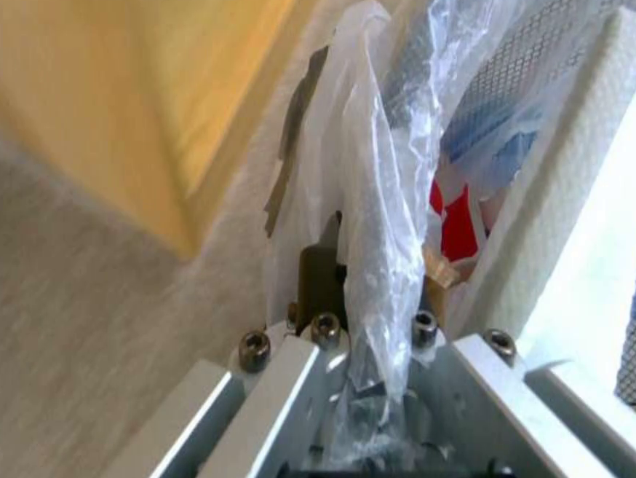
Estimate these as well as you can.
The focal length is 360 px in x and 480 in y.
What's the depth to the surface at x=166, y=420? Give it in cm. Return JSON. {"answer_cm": 7.4}
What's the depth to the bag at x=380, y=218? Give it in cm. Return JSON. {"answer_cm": 11.2}
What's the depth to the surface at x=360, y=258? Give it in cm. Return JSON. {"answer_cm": 10.9}
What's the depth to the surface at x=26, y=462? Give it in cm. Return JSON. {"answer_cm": 32.2}
